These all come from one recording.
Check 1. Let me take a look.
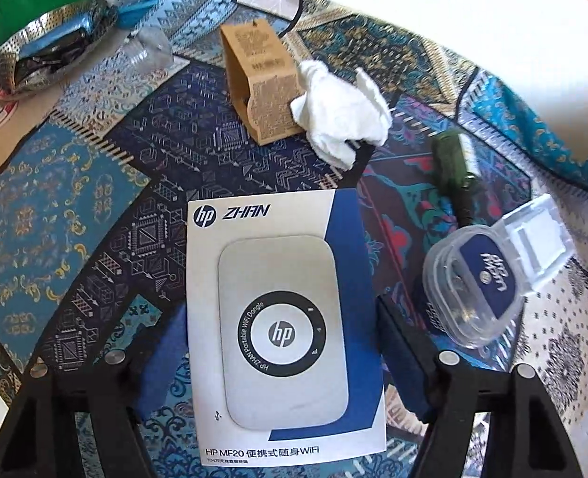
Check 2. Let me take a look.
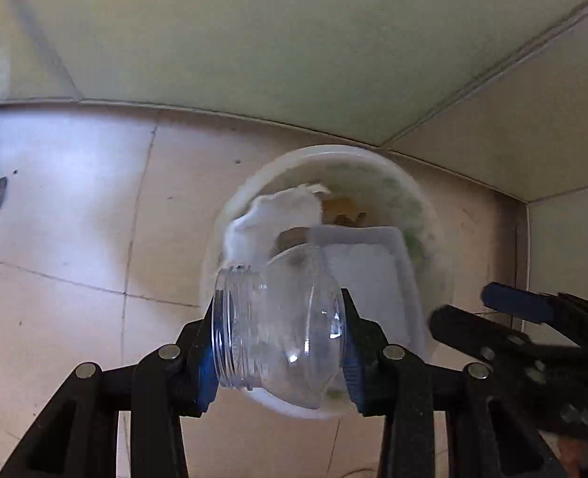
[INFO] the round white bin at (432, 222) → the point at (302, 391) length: 15.2 cm
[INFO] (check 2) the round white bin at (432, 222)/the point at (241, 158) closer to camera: The round white bin at (432, 222)
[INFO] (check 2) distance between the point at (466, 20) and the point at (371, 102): 12.9 cm
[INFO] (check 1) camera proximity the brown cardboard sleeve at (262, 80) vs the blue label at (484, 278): The blue label
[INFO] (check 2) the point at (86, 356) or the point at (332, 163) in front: The point at (332, 163)
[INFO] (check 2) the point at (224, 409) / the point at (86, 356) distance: 18.0 cm
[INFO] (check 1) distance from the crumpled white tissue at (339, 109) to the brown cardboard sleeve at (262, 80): 6.3 cm
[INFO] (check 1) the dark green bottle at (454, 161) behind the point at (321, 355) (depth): 10.5 cm
